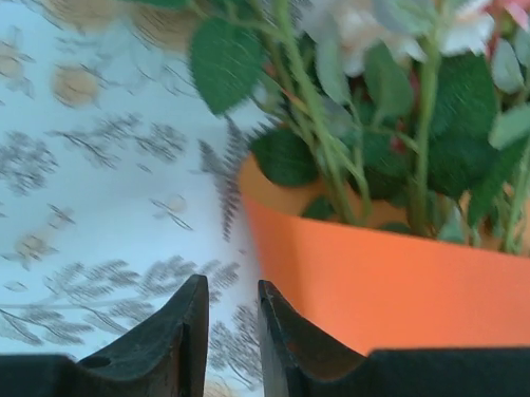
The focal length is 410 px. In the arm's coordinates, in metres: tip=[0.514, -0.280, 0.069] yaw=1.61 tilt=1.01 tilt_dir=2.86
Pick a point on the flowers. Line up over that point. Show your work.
Flowers: at (359, 33)
Where the gripper would land: (186, 280)
Offset right in the image ≈ 0.062 m
Offset up in the image ≈ 0.110 m
Image right, in the arm's axes = (cos(yaw), sin(yaw)) = (cos(1.61), sin(1.61)) = (-0.039, 0.999)
Image up, in the arm's axes = (-sin(yaw), cos(yaw)) = (-0.999, -0.039)
Move = offset right × image right + offset up × image up = 0.062 × (-0.039, 0.999) + 0.110 × (-0.999, -0.039) = (-0.112, 0.058) m
Goal = tip + move = (0.514, -0.280) + (-0.112, 0.058) = (0.402, -0.222) m
Distance to move = √((-0.112)² + 0.058²) = 0.126 m
Lined up before the move (within 0.02 m)? 0.126 ≥ 0.02, so no
